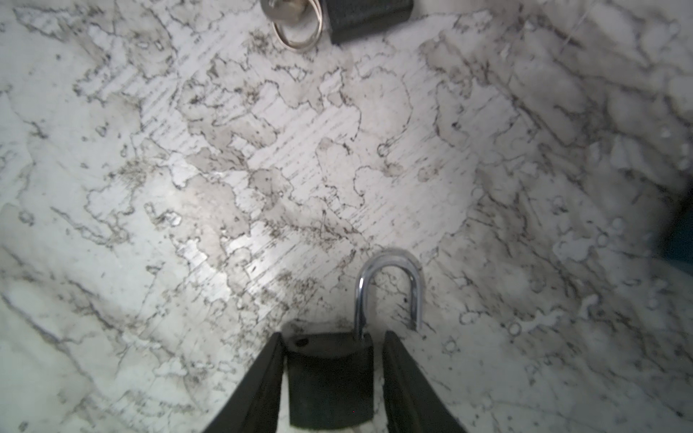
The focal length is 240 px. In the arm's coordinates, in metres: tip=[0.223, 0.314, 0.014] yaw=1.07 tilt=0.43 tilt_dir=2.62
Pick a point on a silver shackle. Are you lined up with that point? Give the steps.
Silver shackle: pixel (390, 258)
Spot straight below the gripper: (333, 345)
Error right in the picture ~ 0.022 m
Error up in the picture ~ 0.033 m
Picture right, in the arm's axes = (cos(yaw), sin(yaw)) = (cos(1.07), sin(1.07)) = (0.480, 0.877)
Picture up, in the arm's axes = (-sin(yaw), cos(yaw)) = (-0.877, 0.480)
Move = error right * picture right + error up * picture up = 0.022 * (0.480, 0.877) + 0.033 * (-0.877, 0.480) = (-0.018, 0.035) m
Target = tip + move = (0.223, 0.314) + (-0.018, 0.035) = (0.205, 0.349) m
Distance to move = sqrt((-0.018)**2 + 0.035**2) = 0.039 m
Lined up (within 0.02 m)? 0.039 >= 0.02, so no
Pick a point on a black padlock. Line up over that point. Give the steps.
Black padlock: pixel (331, 383)
Spot straight below the gripper: (333, 345)
Error right in the picture ~ -0.001 m
Error up in the picture ~ -0.005 m
Picture right, in the arm's axes = (cos(yaw), sin(yaw)) = (cos(1.07), sin(1.07)) = (0.480, 0.877)
Picture up, in the arm's axes = (-sin(yaw), cos(yaw)) = (-0.877, 0.480)
Move = error right * picture right + error up * picture up = -0.001 * (0.480, 0.877) + (-0.005) * (-0.877, 0.480) = (0.004, -0.003) m
Target = tip + move = (0.223, 0.314) + (0.004, -0.003) = (0.227, 0.311) m
Distance to move = sqrt(0.004**2 + (-0.003)**2) = 0.005 m
Already lined up (within 0.02 m)? 0.005 < 0.02, so yes
